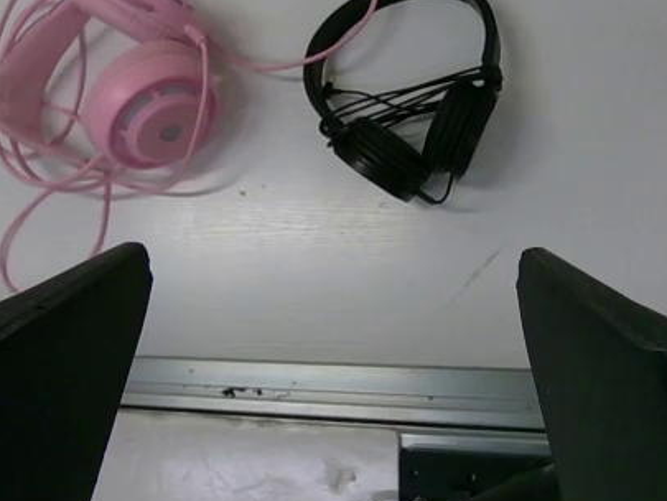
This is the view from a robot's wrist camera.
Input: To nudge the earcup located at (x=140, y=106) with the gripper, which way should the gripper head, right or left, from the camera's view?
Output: Left
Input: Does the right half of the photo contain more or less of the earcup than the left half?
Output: Less
